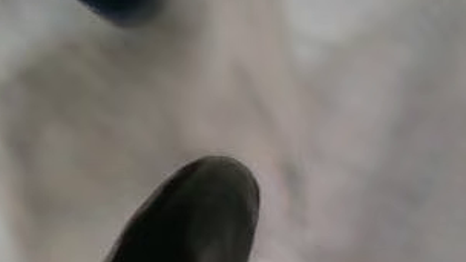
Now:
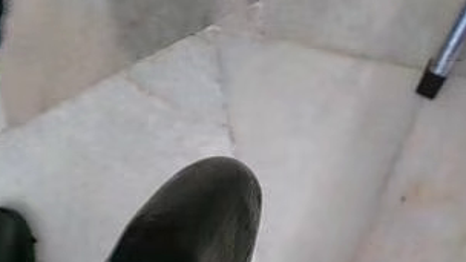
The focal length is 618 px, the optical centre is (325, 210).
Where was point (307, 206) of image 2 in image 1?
out of view
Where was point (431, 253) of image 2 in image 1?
out of view
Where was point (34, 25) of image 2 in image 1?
out of view
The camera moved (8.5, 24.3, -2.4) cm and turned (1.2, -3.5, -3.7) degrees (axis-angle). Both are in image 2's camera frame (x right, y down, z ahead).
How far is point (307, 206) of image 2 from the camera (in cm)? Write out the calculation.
Same point in image 1: out of view, so can't triangulate
Depth by eye ≈ 62.4 cm
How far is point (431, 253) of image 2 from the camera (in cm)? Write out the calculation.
Same point in image 1: out of view, so can't triangulate
Depth by eye ≈ 62.7 cm
